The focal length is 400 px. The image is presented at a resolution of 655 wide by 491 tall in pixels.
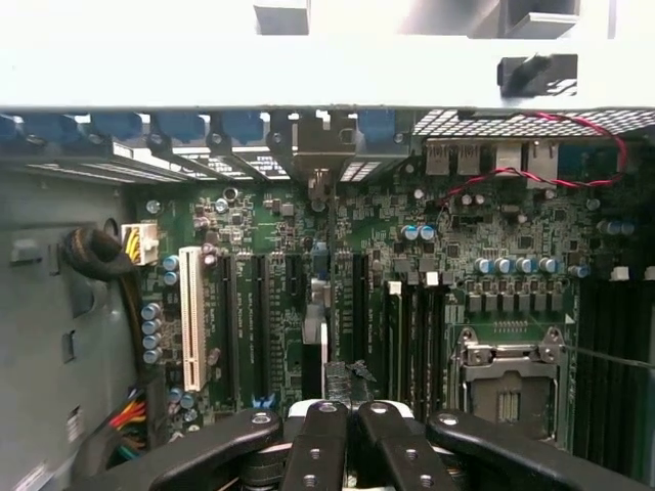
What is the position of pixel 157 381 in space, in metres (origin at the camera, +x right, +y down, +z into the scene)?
(-0.103, 0.079, 0.242)

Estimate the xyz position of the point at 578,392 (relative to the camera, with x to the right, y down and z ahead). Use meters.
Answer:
(0.162, 0.092, 0.256)

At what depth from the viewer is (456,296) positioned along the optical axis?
251 millimetres

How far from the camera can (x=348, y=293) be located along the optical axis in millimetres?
250

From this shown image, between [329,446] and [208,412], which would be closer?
[329,446]

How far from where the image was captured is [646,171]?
24.7 cm

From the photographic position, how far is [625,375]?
25.6cm

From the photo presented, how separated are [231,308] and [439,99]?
0.184 meters

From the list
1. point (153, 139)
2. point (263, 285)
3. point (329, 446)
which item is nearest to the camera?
point (329, 446)

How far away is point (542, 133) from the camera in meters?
0.201

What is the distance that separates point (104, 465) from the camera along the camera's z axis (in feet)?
0.636

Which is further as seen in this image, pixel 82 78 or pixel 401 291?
pixel 401 291

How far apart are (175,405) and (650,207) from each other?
0.319 m

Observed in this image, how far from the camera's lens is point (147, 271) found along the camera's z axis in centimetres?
24.8

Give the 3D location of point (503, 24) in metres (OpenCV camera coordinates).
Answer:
(0.110, -0.141, 0.248)

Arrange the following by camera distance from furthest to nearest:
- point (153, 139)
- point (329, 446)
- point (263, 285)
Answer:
point (263, 285)
point (153, 139)
point (329, 446)

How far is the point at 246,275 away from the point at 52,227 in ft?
0.343

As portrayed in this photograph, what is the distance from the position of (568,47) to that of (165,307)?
234 millimetres

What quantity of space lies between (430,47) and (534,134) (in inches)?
5.44

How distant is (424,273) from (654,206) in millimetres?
152

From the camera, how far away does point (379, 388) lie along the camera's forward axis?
0.252 metres

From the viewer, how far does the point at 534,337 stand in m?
0.254

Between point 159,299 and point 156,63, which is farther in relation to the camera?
point 159,299
